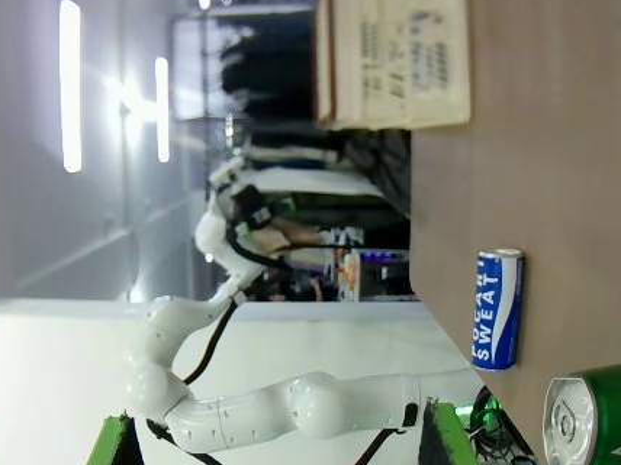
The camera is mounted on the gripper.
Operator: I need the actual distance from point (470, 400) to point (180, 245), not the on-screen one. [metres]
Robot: 4.02 m
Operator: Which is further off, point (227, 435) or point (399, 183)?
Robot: Point (399, 183)
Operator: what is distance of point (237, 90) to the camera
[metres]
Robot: 1.97 m
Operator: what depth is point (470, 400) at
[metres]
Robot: 0.98 m
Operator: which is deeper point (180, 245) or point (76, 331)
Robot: Point (180, 245)
